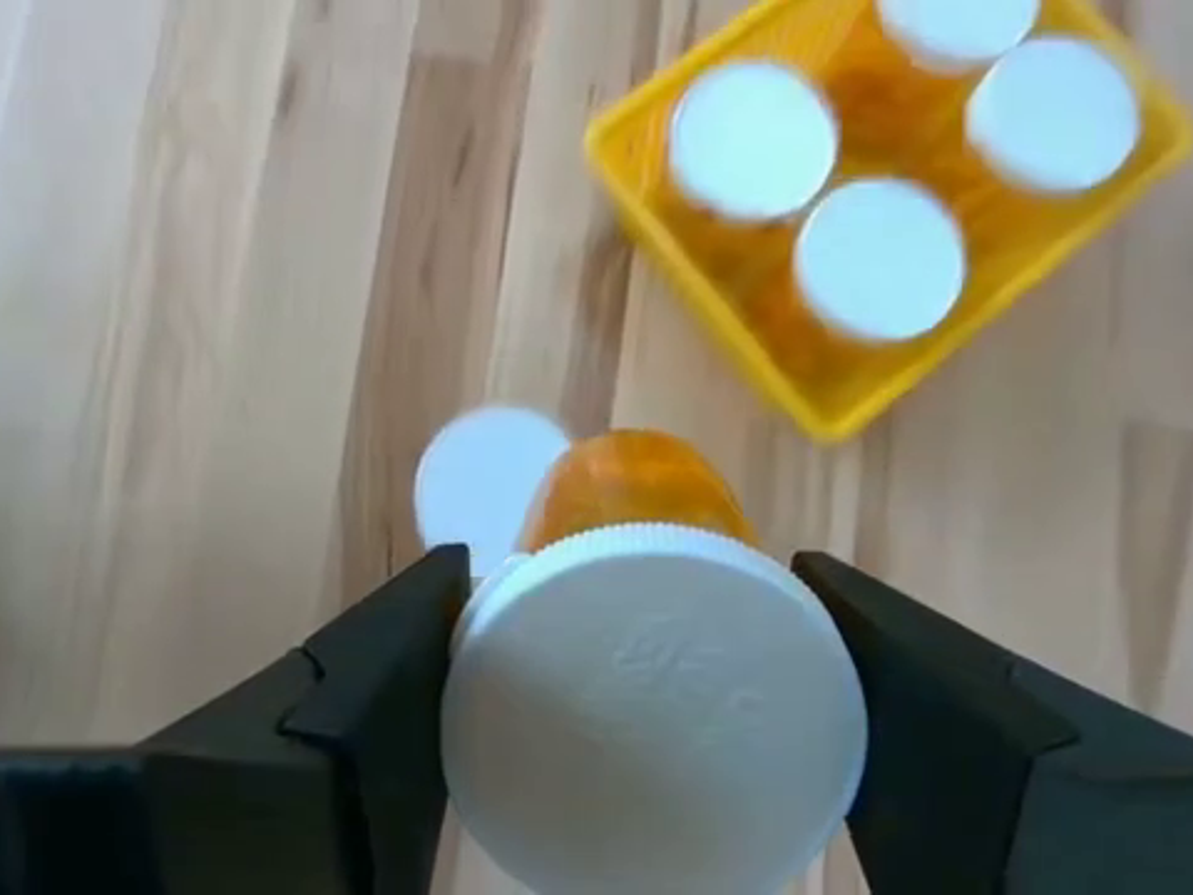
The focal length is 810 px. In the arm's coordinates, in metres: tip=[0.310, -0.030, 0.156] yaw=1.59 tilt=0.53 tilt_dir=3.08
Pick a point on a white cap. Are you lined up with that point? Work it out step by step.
White cap: pixel (654, 712)
Where the gripper would land: (644, 595)
Gap right in the picture ≈ -0.003 m
Gap up in the picture ≈ -0.011 m
Picture right, in the arm's axes = (cos(yaw), sin(yaw)) = (cos(1.59), sin(1.59)) = (-0.019, 1.000)
Picture up, in the arm's axes = (-sin(yaw), cos(yaw)) = (-1.000, -0.019)
Move = gap right × picture right + gap up × picture up = -0.003 × (-0.019, 1.000) + (-0.011) × (-1.000, -0.019) = (0.011, -0.003) m
Goal = tip + move = (0.310, -0.030) + (0.011, -0.003) = (0.321, -0.033) m
Length of the move = √(0.011² + (-0.003)²) = 0.011 m
Lined up (within 0.02 m)? 0.011 < 0.02, so yes
